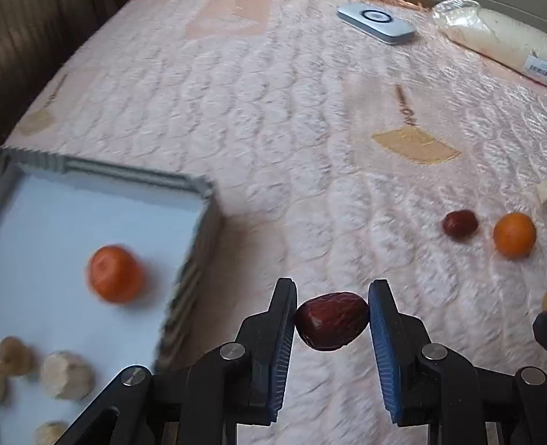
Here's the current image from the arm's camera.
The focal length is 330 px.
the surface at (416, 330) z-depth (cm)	8.6
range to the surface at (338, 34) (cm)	34.4
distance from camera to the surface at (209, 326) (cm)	17.9
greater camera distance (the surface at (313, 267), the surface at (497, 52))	surface at (497, 52)
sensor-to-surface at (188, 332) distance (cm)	17.7
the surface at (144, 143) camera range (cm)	25.6
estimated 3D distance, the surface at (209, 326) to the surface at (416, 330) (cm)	12.4
